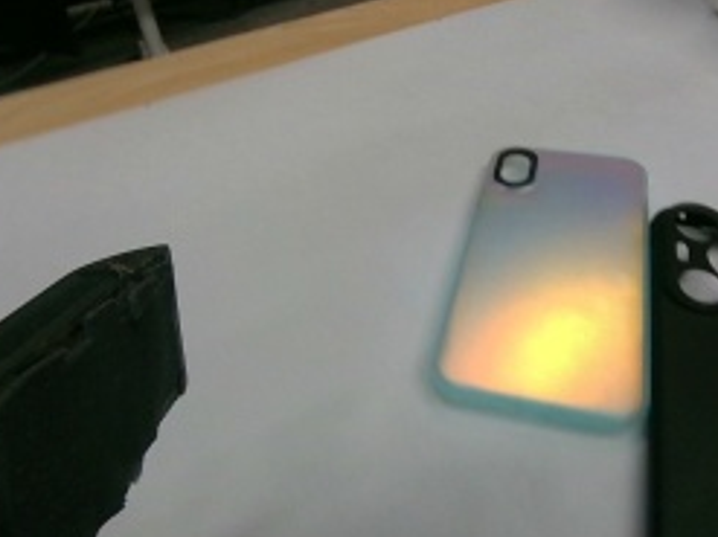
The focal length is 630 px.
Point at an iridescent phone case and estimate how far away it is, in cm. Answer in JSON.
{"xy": [542, 358], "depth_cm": 22.4}
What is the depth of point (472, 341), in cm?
23.1
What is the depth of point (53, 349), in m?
0.065
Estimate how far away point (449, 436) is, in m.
0.211
